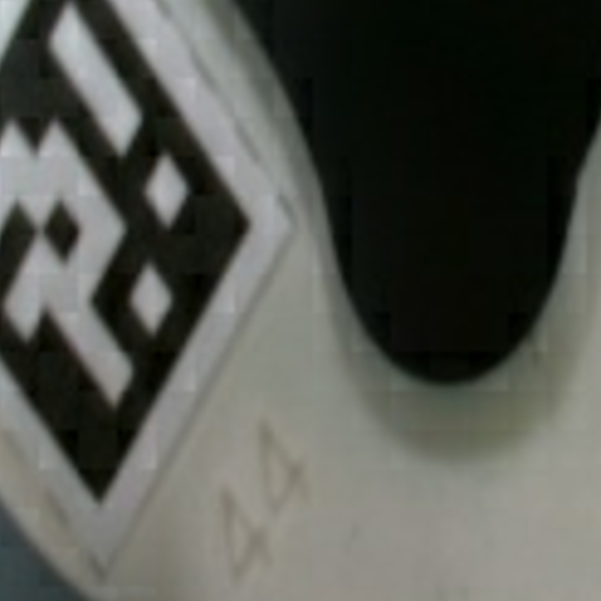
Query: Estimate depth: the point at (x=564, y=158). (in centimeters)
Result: ~9.9 centimeters
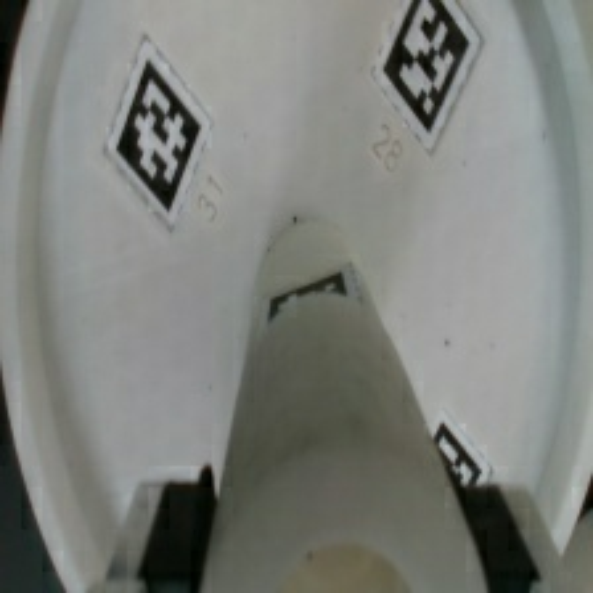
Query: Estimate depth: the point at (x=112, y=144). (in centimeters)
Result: ~13.5 centimeters
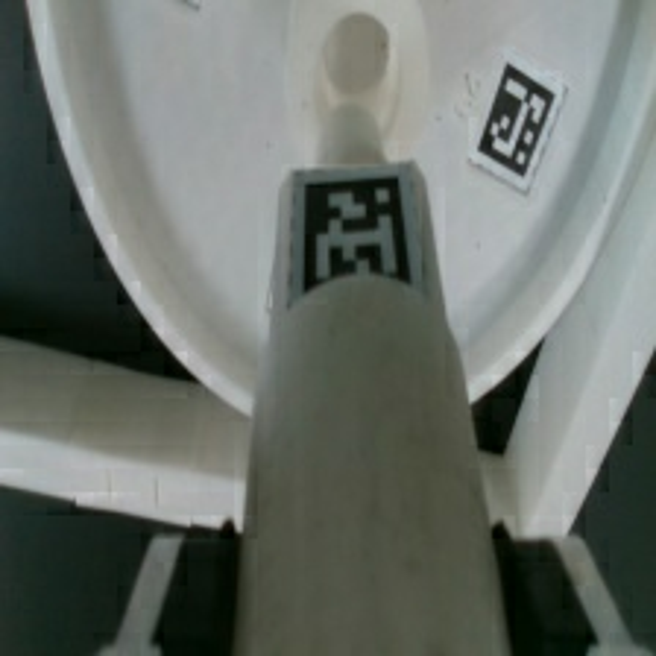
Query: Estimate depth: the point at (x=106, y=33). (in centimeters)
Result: ~15.7 centimeters
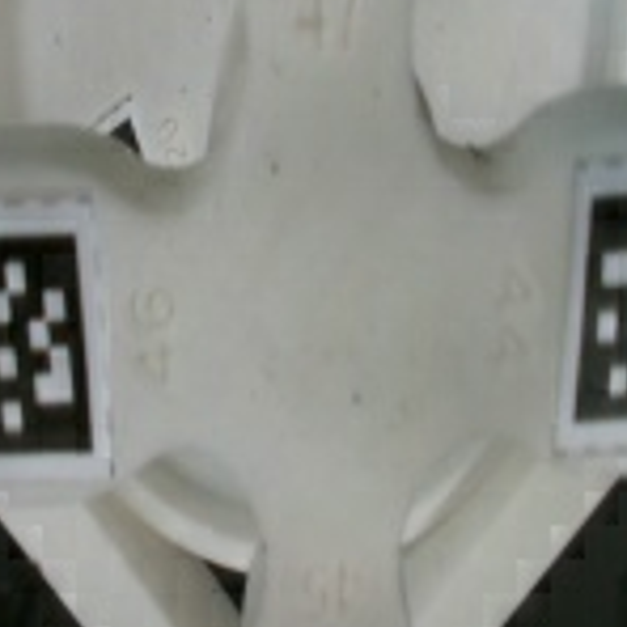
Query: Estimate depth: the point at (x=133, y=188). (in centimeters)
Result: ~9.0 centimeters
